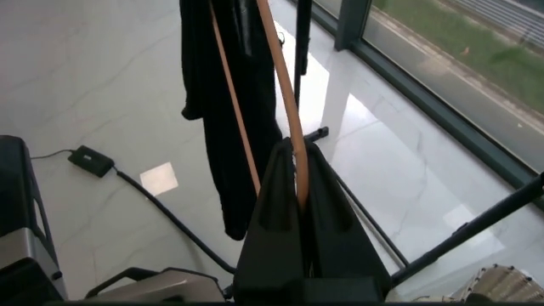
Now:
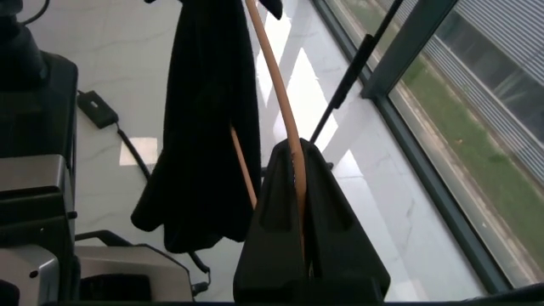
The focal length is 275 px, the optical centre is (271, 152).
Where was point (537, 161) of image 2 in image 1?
out of view
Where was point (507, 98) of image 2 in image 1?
out of view
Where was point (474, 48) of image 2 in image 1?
out of view
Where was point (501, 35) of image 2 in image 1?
out of view
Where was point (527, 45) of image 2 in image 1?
out of view
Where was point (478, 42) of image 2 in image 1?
out of view
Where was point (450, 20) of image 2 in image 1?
out of view
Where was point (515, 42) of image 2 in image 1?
out of view
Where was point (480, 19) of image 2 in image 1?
out of view
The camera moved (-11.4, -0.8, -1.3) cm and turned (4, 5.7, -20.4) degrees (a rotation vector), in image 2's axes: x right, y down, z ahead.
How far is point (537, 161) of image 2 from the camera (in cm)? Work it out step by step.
Match in image 1: out of view, so can't triangulate
Depth: about 110.1 cm
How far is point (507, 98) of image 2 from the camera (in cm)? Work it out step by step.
Match in image 1: out of view, so can't triangulate
Depth: about 118.4 cm
